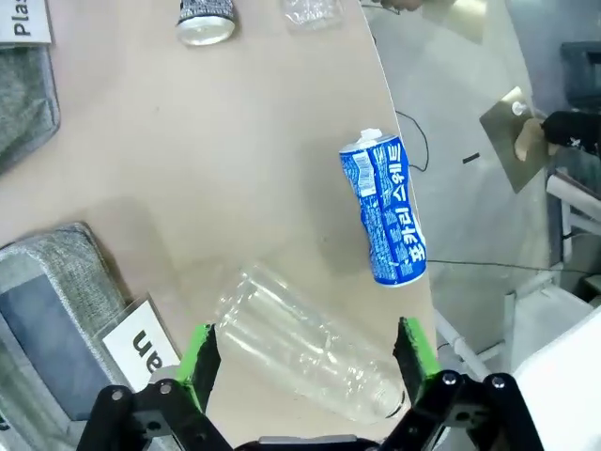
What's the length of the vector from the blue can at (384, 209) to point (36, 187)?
343 millimeters
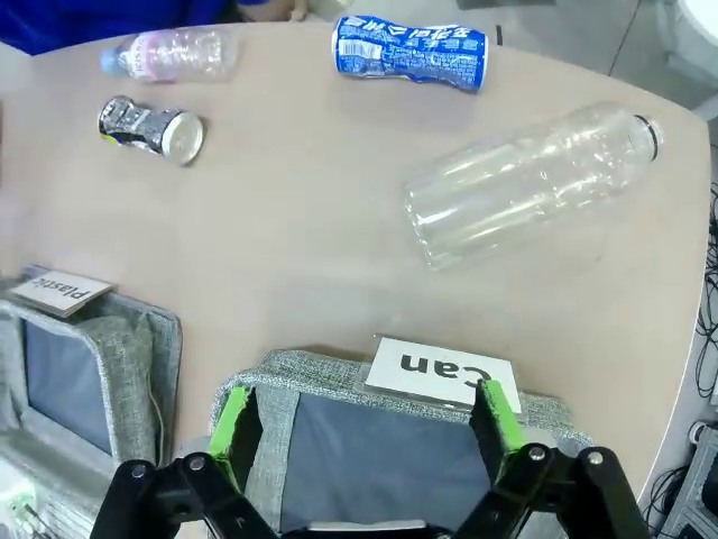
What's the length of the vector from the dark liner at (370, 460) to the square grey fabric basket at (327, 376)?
114 millimeters
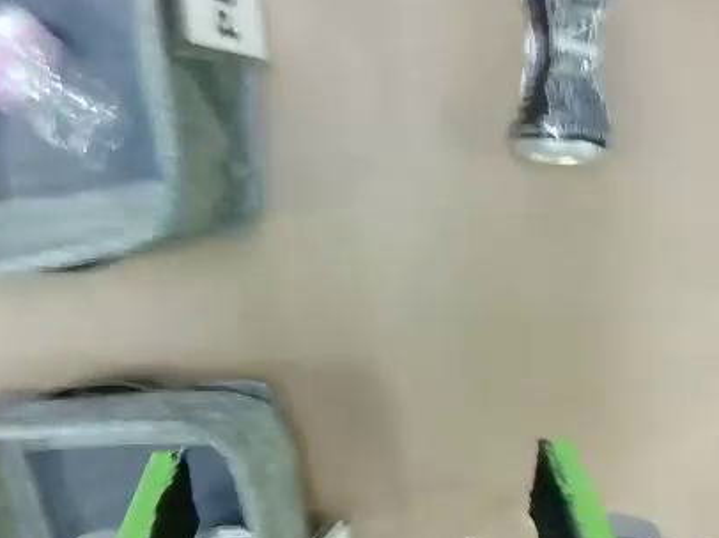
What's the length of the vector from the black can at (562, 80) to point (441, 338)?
159 millimeters
